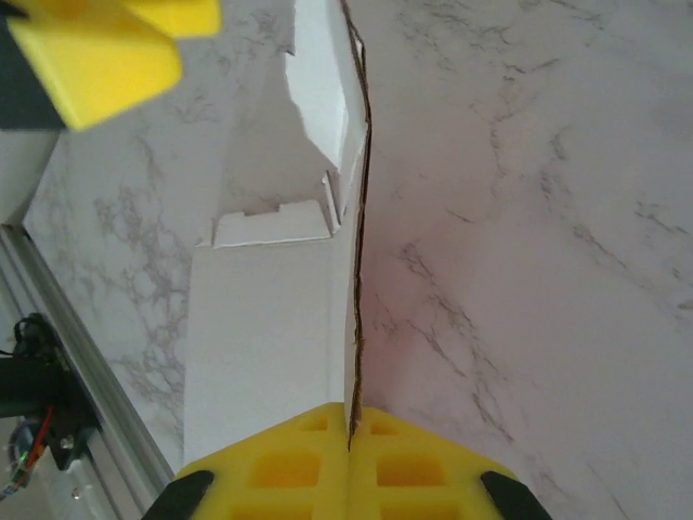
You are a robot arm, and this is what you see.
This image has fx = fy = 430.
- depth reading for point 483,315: 23.8 centimeters.
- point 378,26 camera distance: 31.0 centimeters.
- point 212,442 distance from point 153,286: 17.5 centimeters.
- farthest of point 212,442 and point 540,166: Point 212,442.
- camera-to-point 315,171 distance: 32.1 centimeters.
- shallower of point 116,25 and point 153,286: Point 116,25.
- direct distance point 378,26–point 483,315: 22.2 centimeters.
